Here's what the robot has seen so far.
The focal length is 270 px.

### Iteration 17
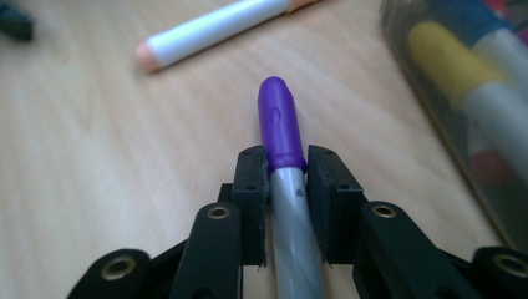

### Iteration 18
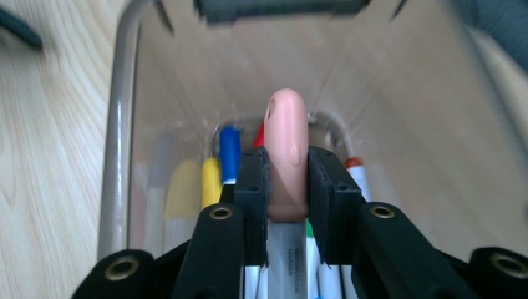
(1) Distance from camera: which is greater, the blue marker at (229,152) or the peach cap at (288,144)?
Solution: the blue marker
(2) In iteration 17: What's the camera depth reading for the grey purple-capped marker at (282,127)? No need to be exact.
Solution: 4 in
